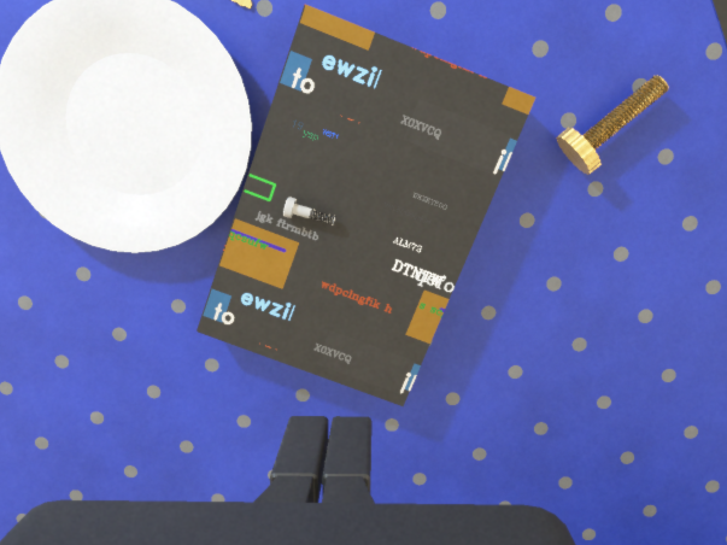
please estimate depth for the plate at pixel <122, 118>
Roughly 353 mm from the viewpoint.
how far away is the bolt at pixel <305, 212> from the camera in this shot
Roughly 329 mm from the viewpoint.
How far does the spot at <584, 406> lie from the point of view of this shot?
About 390 mm.
